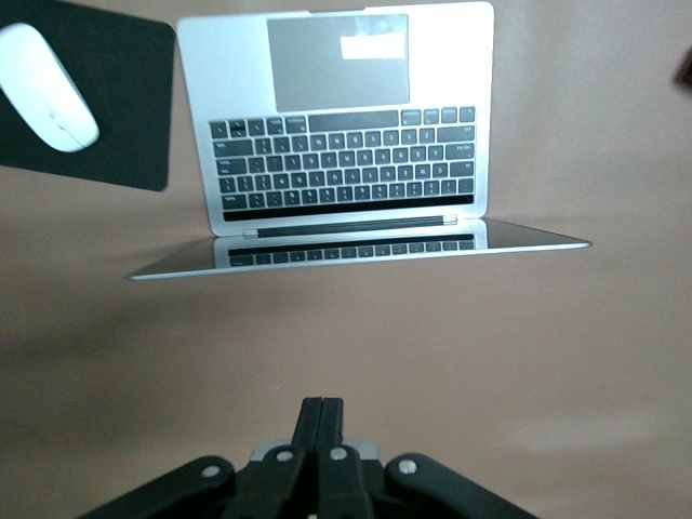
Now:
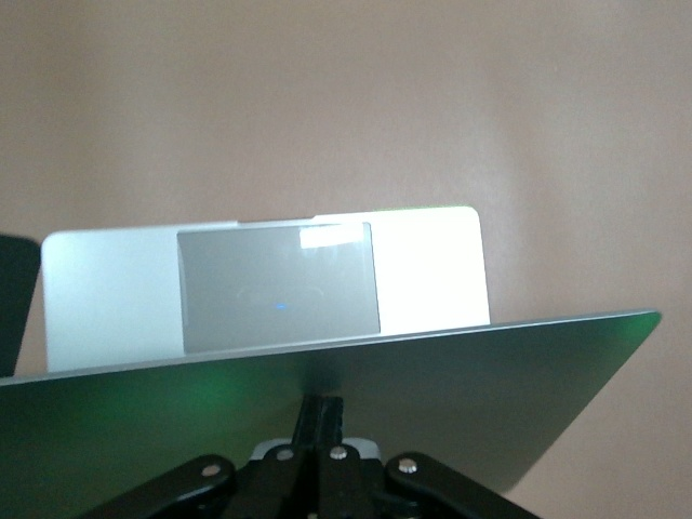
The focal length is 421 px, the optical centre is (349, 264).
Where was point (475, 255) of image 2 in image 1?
[487, 45]
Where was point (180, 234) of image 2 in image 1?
[268, 21]
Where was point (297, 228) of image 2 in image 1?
[352, 18]
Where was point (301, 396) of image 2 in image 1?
moved
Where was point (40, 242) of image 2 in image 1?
[173, 26]
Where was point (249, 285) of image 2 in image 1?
[317, 64]
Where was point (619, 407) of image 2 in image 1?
[577, 170]
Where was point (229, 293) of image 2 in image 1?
[304, 69]
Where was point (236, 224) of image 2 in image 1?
[307, 13]
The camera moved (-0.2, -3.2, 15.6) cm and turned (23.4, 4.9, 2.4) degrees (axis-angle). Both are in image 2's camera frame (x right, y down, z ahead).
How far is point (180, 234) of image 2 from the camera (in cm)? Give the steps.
In image 1: (268, 21)
Lens distortion: small
With the camera's turn undone = (268, 21) rotated by (-23.4, -4.9, -2.4) degrees = (237, 217)
Parallax in x = 237 − 180 = 57 px
Pixels from centre = 237 − 349 = -112 px
Depth = (focal length × move right − pixels from centre × move ahead) ÷ parallax = (421 × (-0.2) − (-112) × 15.6) ÷ 57 = (-84.2 − (-1747.2)) ÷ 57 = 1663 ÷ 57 = 29.2 cm
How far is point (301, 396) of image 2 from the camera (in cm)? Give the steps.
In image 1: it moved, so can't triangulate
Depth ≈ 16.0 cm
